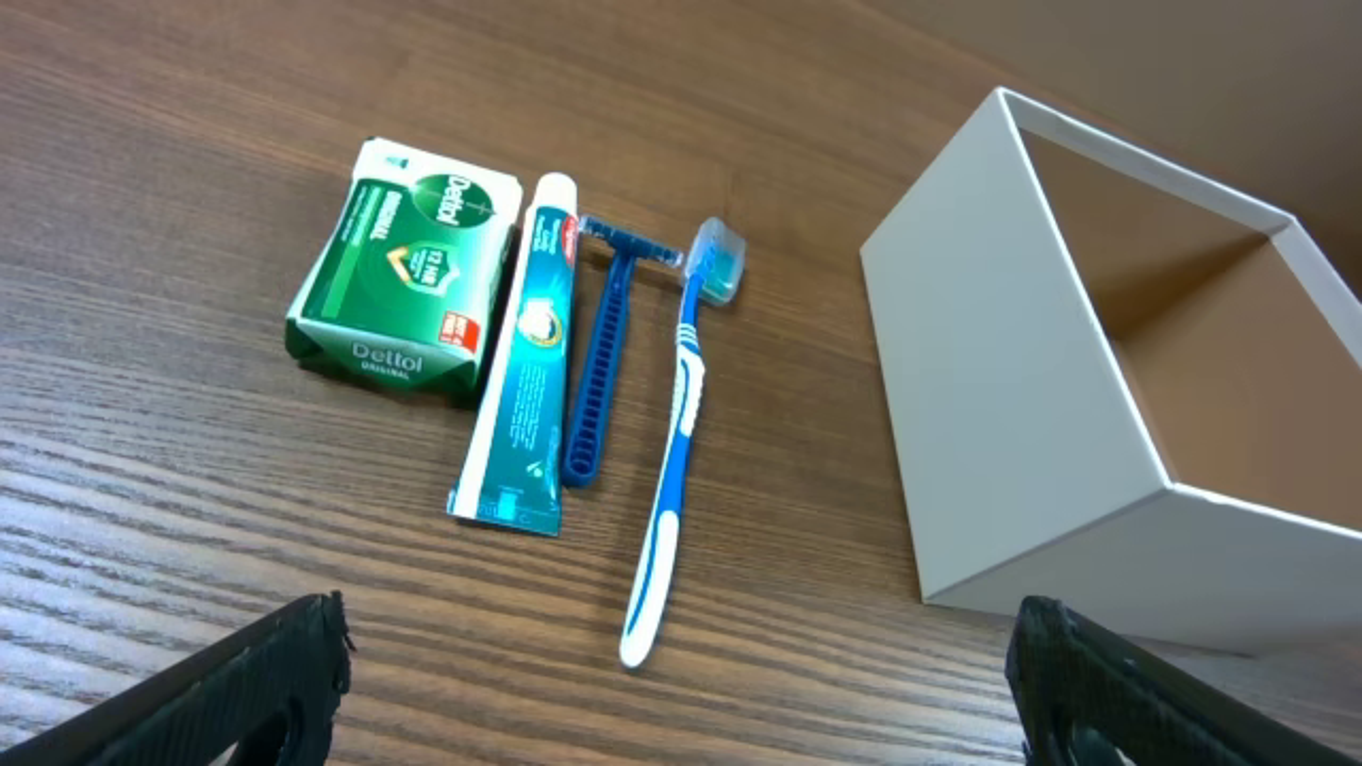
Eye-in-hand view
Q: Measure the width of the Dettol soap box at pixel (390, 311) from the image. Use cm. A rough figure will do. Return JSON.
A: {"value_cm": 5}
